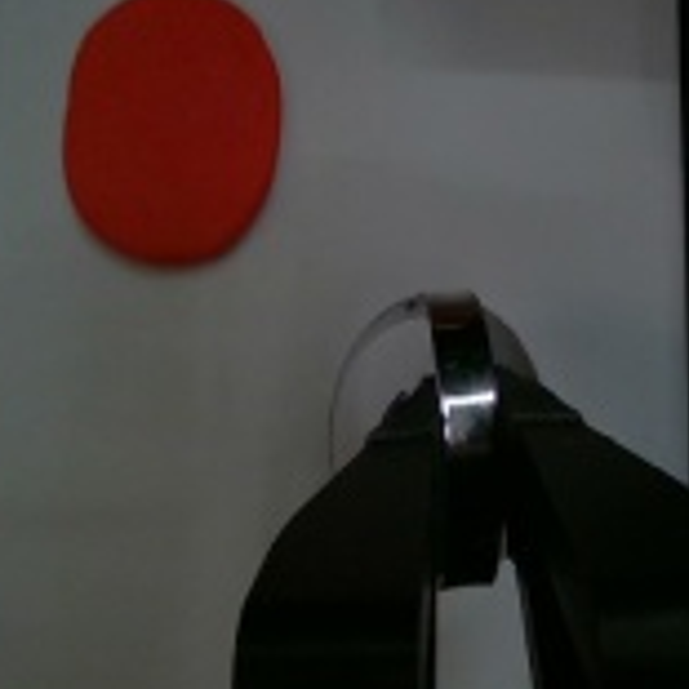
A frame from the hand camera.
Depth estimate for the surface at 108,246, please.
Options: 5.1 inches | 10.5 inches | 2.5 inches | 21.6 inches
10.5 inches
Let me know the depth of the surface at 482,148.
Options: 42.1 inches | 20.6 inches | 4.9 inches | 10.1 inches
10.1 inches
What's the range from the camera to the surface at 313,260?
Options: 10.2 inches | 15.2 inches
10.2 inches
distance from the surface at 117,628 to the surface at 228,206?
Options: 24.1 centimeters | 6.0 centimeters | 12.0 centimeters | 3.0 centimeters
12.0 centimeters
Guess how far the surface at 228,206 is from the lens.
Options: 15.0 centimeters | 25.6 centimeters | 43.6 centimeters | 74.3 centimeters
25.6 centimeters
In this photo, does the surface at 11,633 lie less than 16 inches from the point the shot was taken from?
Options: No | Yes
Yes
